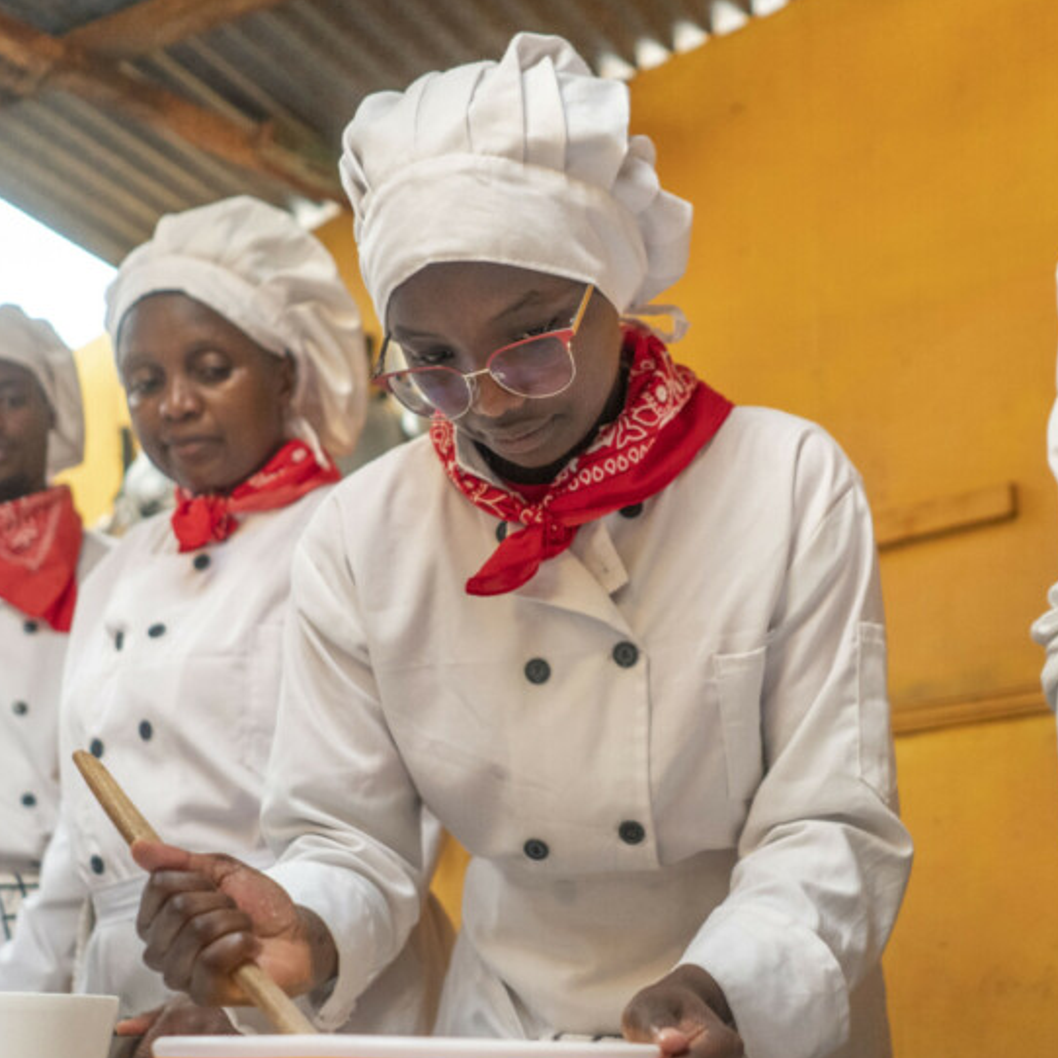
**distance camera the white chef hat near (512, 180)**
Depth: 206.8 centimetres.

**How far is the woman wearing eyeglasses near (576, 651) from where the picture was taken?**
Estimated at 211.2 centimetres.

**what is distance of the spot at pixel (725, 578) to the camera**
Close to 209.1 centimetres.

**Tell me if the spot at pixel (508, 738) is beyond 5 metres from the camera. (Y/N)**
N.

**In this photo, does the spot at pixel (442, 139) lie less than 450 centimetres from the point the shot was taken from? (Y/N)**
Y.

